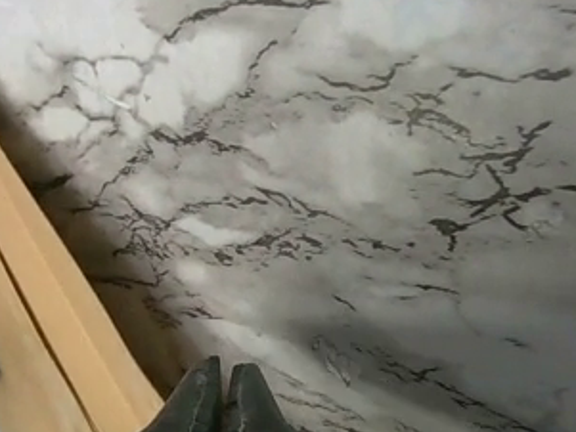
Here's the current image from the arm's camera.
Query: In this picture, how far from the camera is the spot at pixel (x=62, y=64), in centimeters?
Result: The spot at pixel (x=62, y=64) sits about 16.5 cm away.
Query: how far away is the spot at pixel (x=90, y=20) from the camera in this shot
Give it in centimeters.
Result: Its depth is about 15.3 cm.
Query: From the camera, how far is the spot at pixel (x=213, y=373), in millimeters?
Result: Its depth is about 134 mm.
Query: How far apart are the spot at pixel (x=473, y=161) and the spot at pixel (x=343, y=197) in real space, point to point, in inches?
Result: Somewhere around 1.0 in.
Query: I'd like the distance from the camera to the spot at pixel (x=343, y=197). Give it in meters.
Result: About 0.131 m.
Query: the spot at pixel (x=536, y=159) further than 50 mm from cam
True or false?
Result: True.
